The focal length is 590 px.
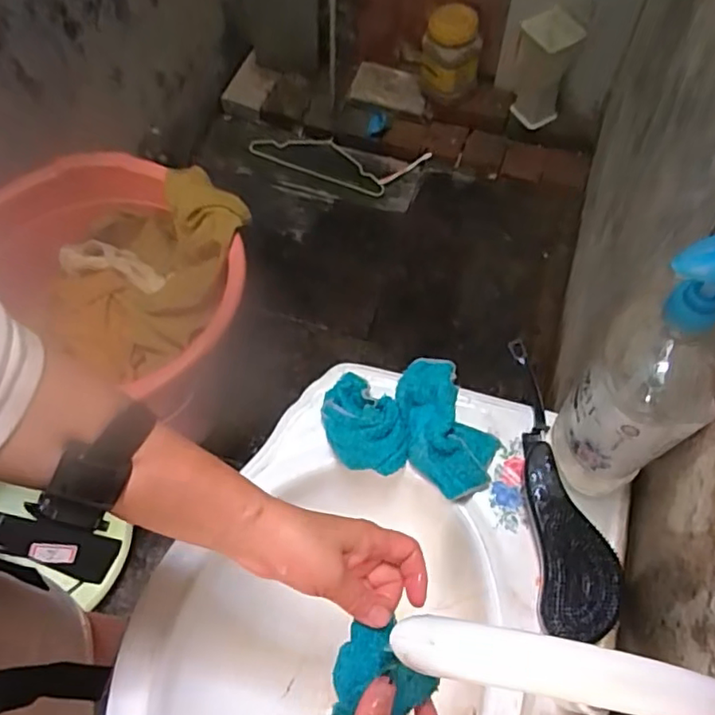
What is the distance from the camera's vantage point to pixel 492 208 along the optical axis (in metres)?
1.755

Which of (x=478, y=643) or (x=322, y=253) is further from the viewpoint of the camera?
(x=322, y=253)

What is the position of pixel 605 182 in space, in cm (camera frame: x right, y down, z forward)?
(54.8, -37.8, 132.9)

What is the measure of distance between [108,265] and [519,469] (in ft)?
2.934

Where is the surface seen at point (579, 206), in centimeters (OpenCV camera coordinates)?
(61.9, -41.2, 167.6)

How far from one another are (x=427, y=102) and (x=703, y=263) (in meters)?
1.726

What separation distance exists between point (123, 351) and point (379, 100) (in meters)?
1.244

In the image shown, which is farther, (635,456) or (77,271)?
(77,271)

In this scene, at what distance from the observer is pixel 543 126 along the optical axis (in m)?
1.810

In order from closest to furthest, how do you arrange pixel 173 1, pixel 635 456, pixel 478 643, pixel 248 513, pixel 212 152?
pixel 478 643
pixel 248 513
pixel 635 456
pixel 173 1
pixel 212 152

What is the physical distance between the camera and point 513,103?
183.5 centimetres

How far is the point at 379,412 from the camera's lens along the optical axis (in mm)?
562

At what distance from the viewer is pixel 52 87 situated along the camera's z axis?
49.86 inches

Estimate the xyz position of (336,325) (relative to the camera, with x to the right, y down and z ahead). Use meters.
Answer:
(-0.051, -0.076, 1.537)

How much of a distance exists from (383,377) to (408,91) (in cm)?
158.6

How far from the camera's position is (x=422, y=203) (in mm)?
1758

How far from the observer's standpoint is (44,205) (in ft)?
3.762

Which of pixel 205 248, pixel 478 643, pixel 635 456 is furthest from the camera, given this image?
pixel 205 248

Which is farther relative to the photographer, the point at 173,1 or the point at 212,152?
the point at 212,152

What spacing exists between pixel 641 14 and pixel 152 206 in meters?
1.178

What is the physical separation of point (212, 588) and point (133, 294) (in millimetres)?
690

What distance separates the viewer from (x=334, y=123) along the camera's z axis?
1958 millimetres

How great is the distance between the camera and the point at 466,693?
1.737 ft
